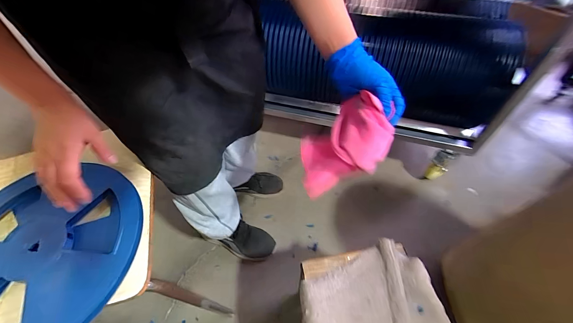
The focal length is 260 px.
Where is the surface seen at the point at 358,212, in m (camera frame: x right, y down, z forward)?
(0.287, 0.201, 1.032)

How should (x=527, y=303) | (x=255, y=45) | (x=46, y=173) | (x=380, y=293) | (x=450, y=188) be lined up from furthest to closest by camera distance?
(x=450, y=188) → (x=527, y=303) → (x=255, y=45) → (x=380, y=293) → (x=46, y=173)

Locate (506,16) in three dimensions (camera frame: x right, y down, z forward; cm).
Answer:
(67.9, -44.6, 80.4)

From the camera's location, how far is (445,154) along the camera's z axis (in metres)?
0.941

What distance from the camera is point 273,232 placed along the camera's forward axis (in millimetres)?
894

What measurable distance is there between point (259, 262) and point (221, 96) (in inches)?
19.93

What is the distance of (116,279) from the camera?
1.268 ft

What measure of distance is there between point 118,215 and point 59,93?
0.213m

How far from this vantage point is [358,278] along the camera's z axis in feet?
1.730

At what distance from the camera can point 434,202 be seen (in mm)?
910

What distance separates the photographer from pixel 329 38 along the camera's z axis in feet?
1.310

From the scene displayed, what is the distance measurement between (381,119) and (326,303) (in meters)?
0.352

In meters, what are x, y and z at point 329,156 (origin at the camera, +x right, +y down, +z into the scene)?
(0.079, -0.010, 0.479)

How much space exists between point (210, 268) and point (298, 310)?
30.4 centimetres

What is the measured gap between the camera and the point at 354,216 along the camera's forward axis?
104.0cm

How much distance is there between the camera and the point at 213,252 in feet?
2.802

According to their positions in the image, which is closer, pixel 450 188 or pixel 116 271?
pixel 116 271

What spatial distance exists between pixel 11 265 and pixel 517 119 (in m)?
1.978

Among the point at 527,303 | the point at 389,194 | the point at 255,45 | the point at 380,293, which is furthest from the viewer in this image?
the point at 389,194

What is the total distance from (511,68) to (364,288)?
0.746 meters

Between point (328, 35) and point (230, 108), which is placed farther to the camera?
point (230, 108)

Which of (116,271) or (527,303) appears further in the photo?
(527,303)

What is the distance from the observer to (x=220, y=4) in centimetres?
46.6
